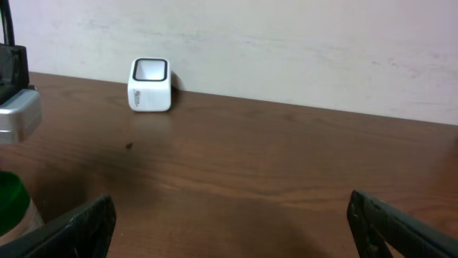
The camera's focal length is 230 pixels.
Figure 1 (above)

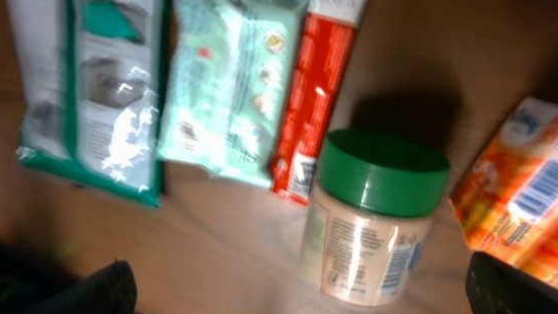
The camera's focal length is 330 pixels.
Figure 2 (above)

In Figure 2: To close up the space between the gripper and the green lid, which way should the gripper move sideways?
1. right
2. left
1
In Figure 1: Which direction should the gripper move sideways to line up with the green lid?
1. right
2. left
2
